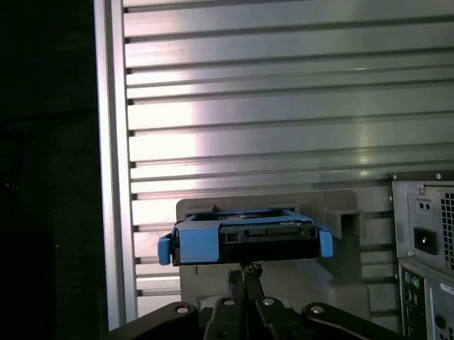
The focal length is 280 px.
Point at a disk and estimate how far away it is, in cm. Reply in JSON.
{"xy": [245, 236], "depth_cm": 19.1}
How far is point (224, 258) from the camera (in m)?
0.190
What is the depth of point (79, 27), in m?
1.181
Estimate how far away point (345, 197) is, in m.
0.337
